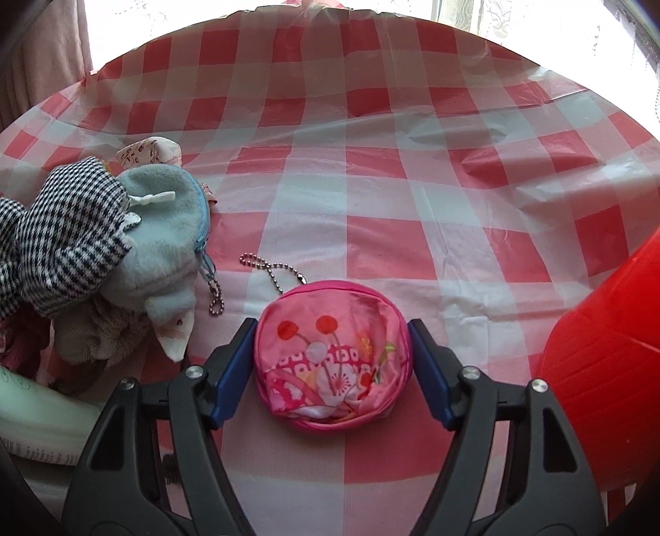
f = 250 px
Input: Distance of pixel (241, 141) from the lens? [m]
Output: about 0.259 meters
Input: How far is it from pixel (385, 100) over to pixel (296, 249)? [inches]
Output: about 9.3 inches
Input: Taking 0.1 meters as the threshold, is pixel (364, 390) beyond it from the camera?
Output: nope
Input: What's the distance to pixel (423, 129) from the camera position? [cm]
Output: about 25.4 centimeters
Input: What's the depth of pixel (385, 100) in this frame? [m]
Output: about 0.271 meters
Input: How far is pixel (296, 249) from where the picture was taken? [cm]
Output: about 15.9 centimeters
